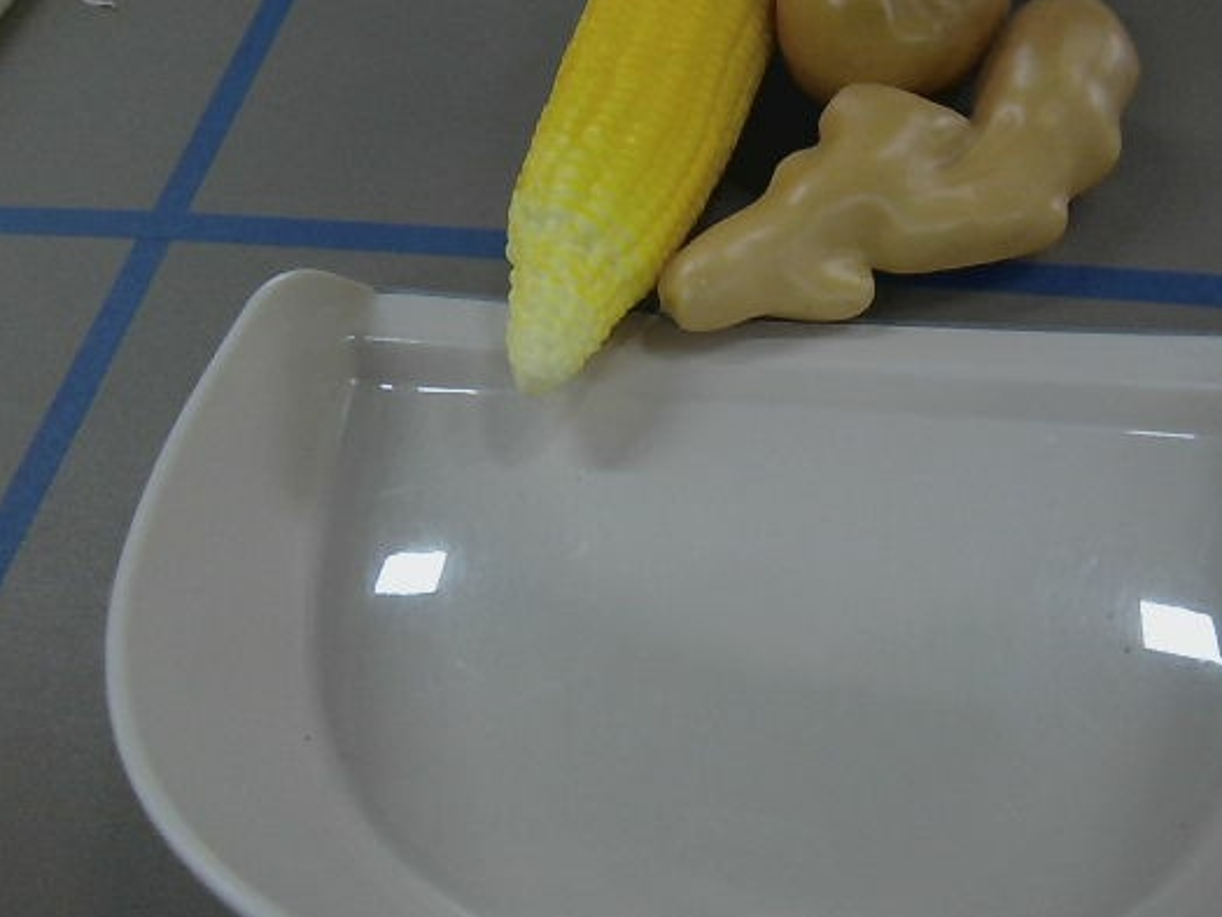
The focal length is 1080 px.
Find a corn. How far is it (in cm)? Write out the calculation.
Position in the image: (668, 54)
Edges: (538, 132), (705, 199)
Size in pixels = √((705 − 538)² + (199 − 132)²) = 180 px
Physical size ≈ 4.0 cm
Distance = focal length × physical size / size in pixels = 1080 × 4.0 / 180 = 24.0 cm
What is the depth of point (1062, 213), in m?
0.256
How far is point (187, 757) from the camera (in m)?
0.182
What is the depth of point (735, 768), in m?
0.210
